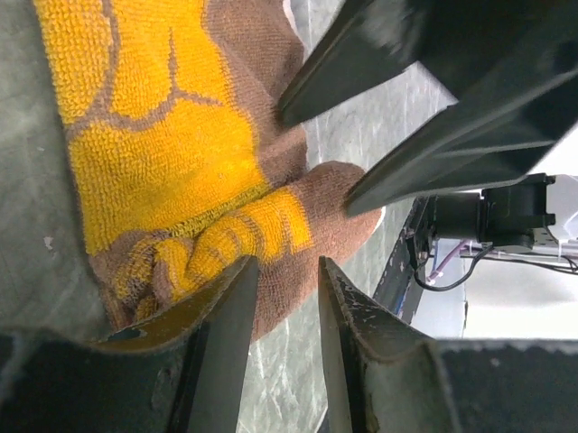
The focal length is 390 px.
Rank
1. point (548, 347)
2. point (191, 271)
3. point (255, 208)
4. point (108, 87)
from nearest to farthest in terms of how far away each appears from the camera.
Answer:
point (548, 347) → point (108, 87) → point (191, 271) → point (255, 208)

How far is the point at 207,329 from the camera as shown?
79mm

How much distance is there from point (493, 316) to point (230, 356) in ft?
3.784

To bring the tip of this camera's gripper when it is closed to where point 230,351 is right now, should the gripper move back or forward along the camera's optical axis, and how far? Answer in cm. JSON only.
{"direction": "back", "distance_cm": 5.4}

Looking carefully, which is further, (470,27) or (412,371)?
(470,27)

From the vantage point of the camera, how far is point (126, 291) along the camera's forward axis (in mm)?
122

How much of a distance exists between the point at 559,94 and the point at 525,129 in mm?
15

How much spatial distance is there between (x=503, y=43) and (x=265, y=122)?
99mm

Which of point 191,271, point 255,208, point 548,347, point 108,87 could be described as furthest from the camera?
point 255,208

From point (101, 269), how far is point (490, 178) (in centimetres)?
14.9

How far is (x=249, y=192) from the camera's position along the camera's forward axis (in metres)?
0.164

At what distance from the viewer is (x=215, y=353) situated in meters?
0.079

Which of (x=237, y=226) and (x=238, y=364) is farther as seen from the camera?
(x=237, y=226)

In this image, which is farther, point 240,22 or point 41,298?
point 240,22

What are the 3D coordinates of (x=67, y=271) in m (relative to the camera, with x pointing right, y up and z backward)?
(-0.067, -0.017, -0.120)

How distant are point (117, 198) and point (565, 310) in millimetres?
1190

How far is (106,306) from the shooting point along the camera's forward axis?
13.0 cm

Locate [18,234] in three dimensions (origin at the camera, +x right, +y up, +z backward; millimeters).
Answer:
(-74, -5, -108)

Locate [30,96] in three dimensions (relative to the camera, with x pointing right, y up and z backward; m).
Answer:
(-0.072, 0.033, -0.110)

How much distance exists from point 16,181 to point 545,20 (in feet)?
0.507

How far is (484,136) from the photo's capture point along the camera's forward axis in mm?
137

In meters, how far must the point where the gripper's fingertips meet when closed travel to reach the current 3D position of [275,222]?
0.017

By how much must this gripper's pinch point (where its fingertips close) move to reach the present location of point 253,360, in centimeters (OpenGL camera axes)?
(-1.7, -5.6, -5.2)

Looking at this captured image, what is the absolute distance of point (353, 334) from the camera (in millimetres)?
76

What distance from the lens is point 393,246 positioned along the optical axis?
403 mm

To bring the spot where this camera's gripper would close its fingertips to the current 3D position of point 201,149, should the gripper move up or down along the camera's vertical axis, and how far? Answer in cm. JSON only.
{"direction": "up", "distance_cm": 4.1}

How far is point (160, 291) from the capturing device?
119 millimetres
